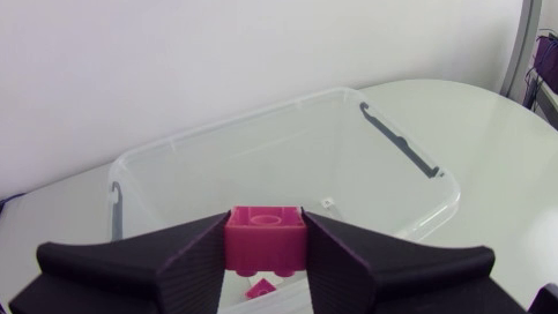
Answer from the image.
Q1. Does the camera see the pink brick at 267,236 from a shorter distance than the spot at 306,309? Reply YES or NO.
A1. YES

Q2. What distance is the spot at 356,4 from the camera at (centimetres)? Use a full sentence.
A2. The estimated depth of the spot at 356,4 from the camera is 49.5 cm.

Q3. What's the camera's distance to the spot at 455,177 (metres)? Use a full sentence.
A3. The distance from the camera to the spot at 455,177 is 0.409 m.

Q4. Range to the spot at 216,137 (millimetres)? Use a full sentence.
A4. Seen from the camera, the spot at 216,137 lies at a depth of 265 mm.

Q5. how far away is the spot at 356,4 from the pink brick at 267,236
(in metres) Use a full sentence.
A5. The distance of the pink brick at 267,236 from the spot at 356,4 is about 0.574 m.

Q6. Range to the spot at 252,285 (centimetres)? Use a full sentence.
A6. The depth of the spot at 252,285 is 30.4 cm.

